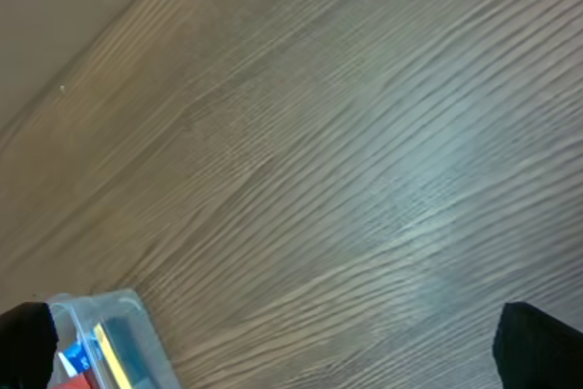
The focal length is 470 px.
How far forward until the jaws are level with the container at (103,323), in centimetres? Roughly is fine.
28 centimetres.

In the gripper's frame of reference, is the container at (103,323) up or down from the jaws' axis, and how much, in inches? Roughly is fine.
11 inches down.

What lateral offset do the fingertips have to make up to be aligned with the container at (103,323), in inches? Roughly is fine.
7 inches to the left.

